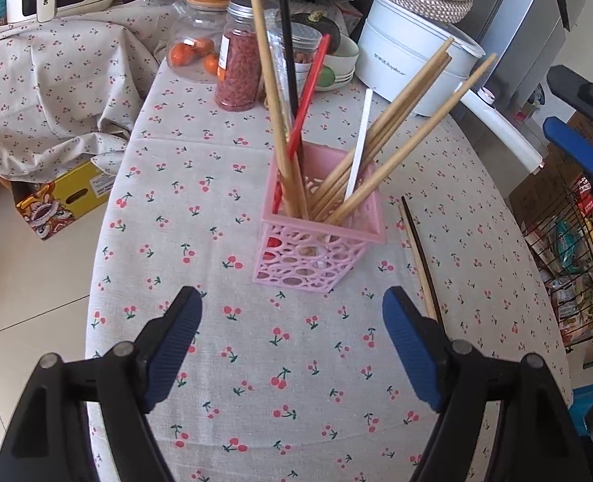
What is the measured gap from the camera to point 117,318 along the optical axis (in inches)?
7.51

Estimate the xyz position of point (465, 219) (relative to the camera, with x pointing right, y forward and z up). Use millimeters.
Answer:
(243, 356, 26)

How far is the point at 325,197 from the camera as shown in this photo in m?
0.212

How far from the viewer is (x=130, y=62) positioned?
376 millimetres

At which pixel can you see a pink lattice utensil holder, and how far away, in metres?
[320,246], 0.183 metres

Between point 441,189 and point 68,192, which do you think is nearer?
point 441,189

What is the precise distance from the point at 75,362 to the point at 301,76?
36.0cm

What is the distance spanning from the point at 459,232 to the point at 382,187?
4.97 inches

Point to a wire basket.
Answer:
(576,259)

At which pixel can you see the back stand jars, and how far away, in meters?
(241, 61), 0.278 meters

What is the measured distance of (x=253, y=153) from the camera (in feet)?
1.021

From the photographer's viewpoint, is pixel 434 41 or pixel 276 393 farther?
pixel 434 41

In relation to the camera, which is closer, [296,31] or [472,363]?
[472,363]

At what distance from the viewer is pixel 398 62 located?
37.5 centimetres

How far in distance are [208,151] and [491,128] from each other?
1.538 feet

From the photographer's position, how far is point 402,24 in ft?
1.064

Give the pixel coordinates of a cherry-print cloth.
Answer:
(257, 389)

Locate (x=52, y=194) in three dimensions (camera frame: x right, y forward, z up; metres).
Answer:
(-0.491, 0.409, 0.080)

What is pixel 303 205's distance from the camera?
0.202 meters

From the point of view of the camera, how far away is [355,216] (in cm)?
21.0

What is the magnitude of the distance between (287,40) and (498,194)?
0.472m
